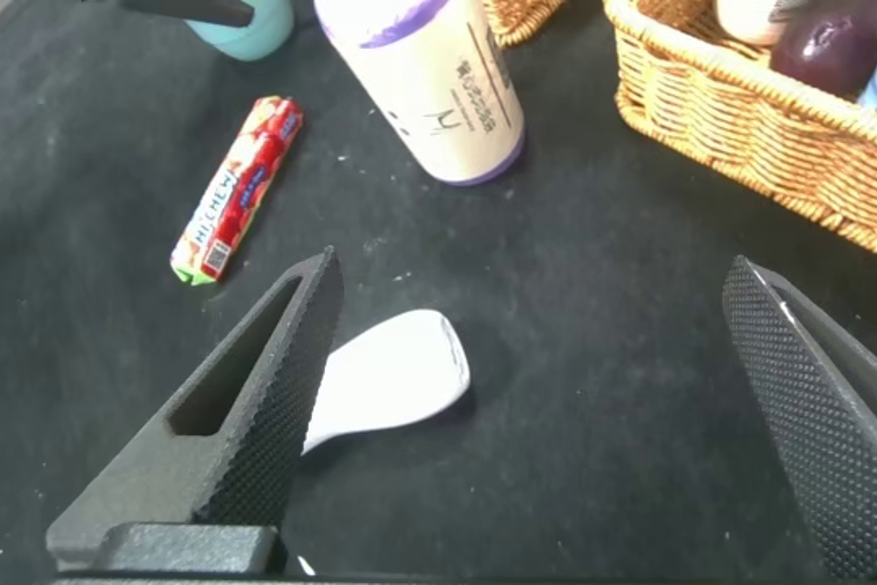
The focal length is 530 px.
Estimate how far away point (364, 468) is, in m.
0.251
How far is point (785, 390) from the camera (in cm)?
10.0
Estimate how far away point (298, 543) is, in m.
0.247
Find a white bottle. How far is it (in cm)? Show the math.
Position in the image: (390, 382)
Edge pixels: (360, 333), (392, 427)
Size in the image = sqrt((392 - 360)**2 + (427 - 333)**2) = 99 px
True size ~ 4.7 cm
Distance from the camera = focal length * true size / size in the image = 530 * 4.7 / 99 = 25.2 cm
